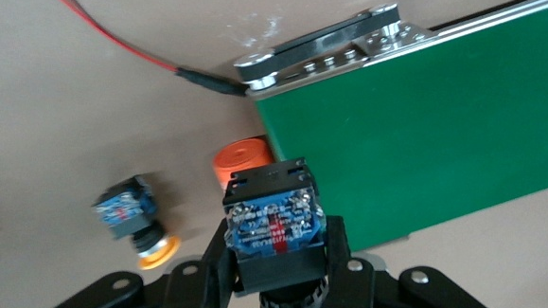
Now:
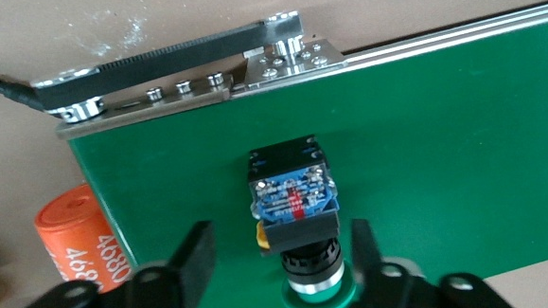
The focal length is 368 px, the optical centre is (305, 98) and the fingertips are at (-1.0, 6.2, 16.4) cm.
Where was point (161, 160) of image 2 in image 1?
[316, 112]
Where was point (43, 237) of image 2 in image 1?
[219, 175]
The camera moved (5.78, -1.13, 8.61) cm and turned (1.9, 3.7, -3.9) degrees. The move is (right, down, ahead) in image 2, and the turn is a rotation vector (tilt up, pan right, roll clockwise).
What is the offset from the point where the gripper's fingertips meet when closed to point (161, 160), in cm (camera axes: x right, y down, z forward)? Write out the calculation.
In image 1: (316, 112)
Lens distortion: small
Corrected for the turn = (316, 112) rotated by (-1.9, -3.7, 3.9) degrees = (291, 124)
Parallax in x = 291 - 161 = 130 px
Pixels from centre = 291 - 305 = -14 px
Depth = (focal length × move right - pixels from centre × move ahead) / parallax = (368 × 5.78 - (-14) × 8.61) / 130 = (2127.04 - (-120.54)) / 130 = 2247.58 / 130 = 17.3 cm
Right of the camera = (x - centre x) × depth / focal length = (161 - 305) × 17.3 / 368 = -6.8 cm
Down from the camera = (y - centre y) × depth / focal length = (160 - 98) × 17.3 / 368 = 2.9 cm
From the fingertips = (right, down, depth) - fingertips = (-6.8, 2.9, 17.3) - (-1.0, 6.2, 16.4) = (-5.8, -3.3, 0.9) cm
Between the fingers? no
